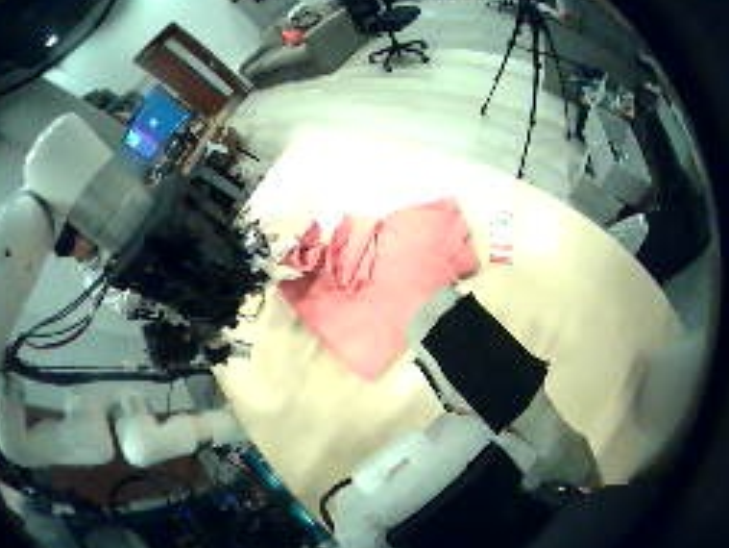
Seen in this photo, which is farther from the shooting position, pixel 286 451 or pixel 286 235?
pixel 286 235

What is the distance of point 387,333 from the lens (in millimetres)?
325

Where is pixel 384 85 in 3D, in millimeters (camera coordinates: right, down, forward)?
(275, -1783, 1671)

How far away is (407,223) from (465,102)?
1.679 metres

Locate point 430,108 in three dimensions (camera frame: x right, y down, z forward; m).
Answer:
(0.562, -1.254, 1.409)

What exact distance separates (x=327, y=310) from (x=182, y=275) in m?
0.251

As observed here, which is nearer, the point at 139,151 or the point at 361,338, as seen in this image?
the point at 361,338

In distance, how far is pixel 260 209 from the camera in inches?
22.57

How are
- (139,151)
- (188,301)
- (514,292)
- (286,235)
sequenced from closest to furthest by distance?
1. (188,301)
2. (514,292)
3. (286,235)
4. (139,151)

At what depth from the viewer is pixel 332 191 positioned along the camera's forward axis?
49.1cm

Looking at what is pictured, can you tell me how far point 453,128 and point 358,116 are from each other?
0.835m

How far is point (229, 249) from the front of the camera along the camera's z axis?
19.2 cm

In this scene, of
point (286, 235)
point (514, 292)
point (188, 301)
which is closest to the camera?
point (188, 301)

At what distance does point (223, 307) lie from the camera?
0.200 m

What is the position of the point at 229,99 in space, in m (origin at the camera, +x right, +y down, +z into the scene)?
(-2.329, -3.287, 2.782)

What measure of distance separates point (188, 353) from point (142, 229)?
0.179m

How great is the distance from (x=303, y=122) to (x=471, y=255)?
92.56 inches

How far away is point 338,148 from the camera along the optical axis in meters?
0.528

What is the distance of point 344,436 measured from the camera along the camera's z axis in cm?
33.3

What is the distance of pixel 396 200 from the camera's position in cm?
42.4

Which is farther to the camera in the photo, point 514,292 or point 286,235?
point 286,235

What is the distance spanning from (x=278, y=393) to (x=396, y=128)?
1.781 metres

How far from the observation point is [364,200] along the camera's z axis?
45.2 centimetres
